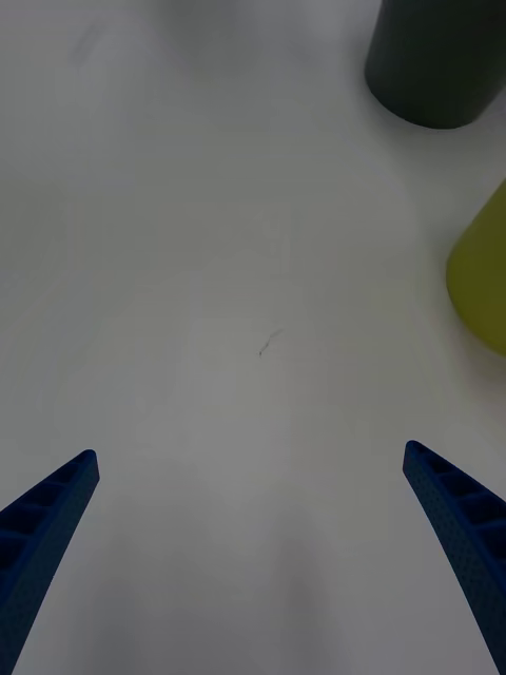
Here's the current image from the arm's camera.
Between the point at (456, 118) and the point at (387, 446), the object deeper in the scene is the point at (456, 118).
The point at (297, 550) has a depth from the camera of 0.30 m.
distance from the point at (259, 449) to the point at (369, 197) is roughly 0.29 m
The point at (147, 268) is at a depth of 0.37 m.
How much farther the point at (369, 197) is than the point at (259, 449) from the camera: 0.11 m.
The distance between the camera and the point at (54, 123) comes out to 0.42 m.
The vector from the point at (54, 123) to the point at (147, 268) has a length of 0.20 m.
